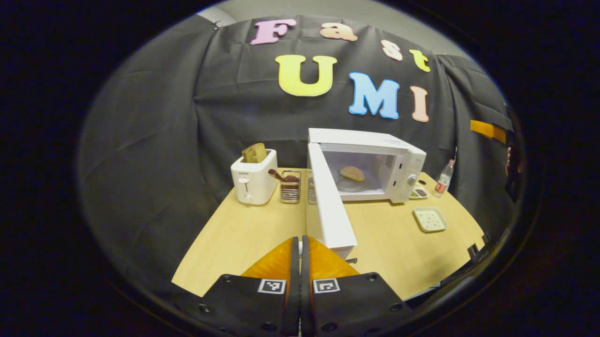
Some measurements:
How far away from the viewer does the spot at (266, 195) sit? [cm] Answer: 56.5 cm
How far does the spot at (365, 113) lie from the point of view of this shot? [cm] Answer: 77.7 cm
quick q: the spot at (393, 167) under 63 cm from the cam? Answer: yes
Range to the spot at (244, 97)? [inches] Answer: 27.2 in
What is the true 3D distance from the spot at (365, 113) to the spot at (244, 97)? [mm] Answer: 709 mm
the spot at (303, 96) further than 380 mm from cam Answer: yes
